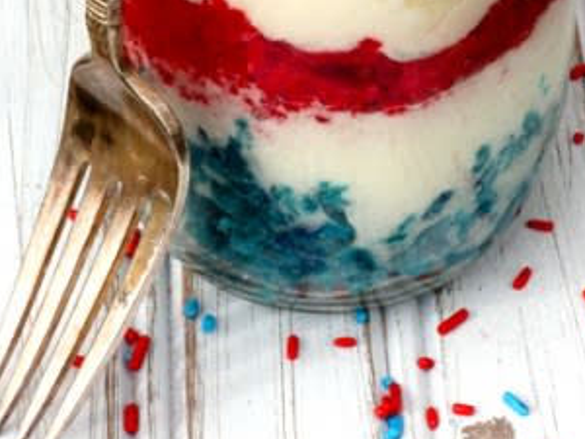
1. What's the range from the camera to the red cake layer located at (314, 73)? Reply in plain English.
52.1 cm.
